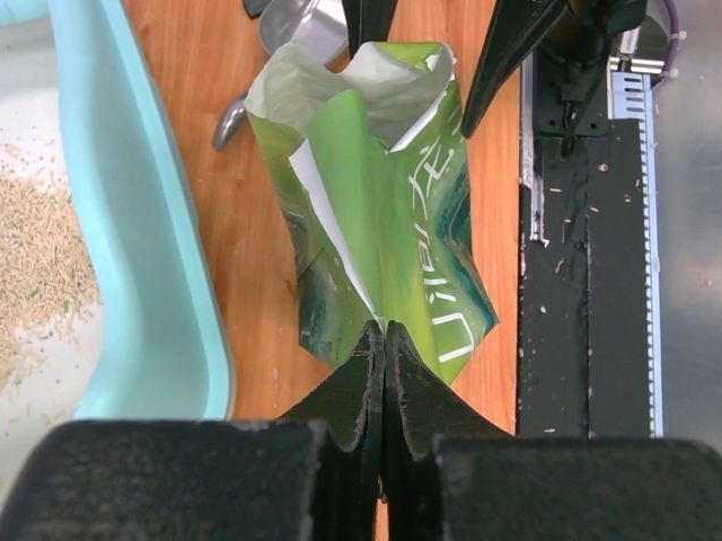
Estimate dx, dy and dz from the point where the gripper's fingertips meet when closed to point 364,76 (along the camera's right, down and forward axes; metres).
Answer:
(-0.005, -0.107, 0.073)

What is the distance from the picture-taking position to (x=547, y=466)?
3.1 centimetres

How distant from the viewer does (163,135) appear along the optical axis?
1.194ft

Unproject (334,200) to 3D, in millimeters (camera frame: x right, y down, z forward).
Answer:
(-7, -20, 138)

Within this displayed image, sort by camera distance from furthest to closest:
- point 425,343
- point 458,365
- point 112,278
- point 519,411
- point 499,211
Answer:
point 499,211 → point 519,411 → point 112,278 → point 458,365 → point 425,343

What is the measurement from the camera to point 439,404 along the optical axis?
0.085 meters

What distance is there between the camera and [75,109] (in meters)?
0.308

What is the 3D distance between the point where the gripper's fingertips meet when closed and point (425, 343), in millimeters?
47

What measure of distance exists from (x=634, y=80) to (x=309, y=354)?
1.357 feet

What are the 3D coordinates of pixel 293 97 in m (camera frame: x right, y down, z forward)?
(-0.029, -0.076, 0.218)

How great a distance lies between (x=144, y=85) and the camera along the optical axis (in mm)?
372

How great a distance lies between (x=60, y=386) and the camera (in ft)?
1.403

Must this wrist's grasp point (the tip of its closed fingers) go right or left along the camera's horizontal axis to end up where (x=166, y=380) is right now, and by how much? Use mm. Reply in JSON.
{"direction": "left", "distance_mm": 120}

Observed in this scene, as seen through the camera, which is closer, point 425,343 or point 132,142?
point 425,343

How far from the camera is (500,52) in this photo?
0.671 feet

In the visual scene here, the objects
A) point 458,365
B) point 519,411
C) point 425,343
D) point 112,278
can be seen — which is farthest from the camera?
point 519,411

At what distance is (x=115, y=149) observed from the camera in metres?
0.322

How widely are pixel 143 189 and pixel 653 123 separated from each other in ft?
1.504

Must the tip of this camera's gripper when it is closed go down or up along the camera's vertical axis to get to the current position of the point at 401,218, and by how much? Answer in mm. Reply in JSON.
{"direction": "up", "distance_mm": 38}

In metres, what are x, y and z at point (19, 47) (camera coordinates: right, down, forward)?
(-0.323, -0.211, 0.479)

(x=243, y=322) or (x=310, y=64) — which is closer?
(x=310, y=64)

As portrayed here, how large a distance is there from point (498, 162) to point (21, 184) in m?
0.439

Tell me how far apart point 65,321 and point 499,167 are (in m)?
0.414

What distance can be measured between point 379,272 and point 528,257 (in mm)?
341

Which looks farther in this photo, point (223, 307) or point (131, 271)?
point (223, 307)

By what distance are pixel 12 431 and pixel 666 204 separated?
616 mm

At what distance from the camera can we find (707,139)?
17.95 inches
